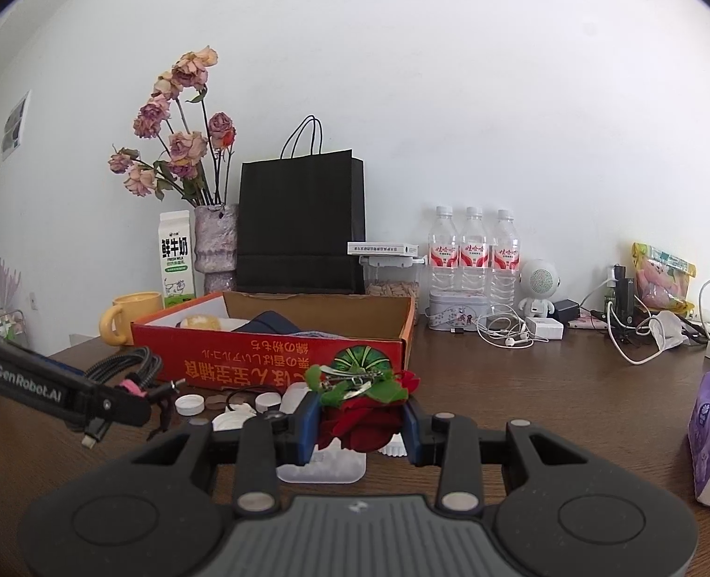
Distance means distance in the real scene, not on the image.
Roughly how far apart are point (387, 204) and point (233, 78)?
544 millimetres

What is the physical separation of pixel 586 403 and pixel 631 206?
57.2 centimetres

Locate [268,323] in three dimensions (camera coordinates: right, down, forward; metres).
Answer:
(-0.108, 0.042, 0.422)

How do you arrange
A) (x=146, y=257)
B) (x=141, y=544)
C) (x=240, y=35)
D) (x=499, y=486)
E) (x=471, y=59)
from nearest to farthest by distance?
(x=141, y=544), (x=499, y=486), (x=471, y=59), (x=240, y=35), (x=146, y=257)

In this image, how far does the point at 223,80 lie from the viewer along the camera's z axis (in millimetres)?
765

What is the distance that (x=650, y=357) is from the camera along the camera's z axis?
15.11 inches

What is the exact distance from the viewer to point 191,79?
0.477m

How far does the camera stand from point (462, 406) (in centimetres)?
31.5

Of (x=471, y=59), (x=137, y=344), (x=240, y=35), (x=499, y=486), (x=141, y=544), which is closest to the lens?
(x=141, y=544)

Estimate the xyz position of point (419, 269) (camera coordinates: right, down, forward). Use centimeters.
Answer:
(12.0, -3.6, 64.2)

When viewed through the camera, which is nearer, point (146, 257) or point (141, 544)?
point (141, 544)

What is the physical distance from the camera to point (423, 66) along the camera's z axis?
2.150 feet

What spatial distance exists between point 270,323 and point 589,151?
73.5 cm

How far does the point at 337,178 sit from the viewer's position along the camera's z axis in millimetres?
620

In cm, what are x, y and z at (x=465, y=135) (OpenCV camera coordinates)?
(23.0, -32.8, 66.2)

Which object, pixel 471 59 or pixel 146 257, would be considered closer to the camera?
pixel 471 59

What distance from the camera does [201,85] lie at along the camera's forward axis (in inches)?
19.90

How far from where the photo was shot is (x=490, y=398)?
0.329 meters

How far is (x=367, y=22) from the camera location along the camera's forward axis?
0.664m

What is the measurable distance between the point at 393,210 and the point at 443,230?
0.380 ft

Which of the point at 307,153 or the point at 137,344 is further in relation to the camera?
the point at 307,153

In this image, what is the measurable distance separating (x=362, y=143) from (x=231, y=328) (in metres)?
0.493

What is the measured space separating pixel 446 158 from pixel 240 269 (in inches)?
19.19
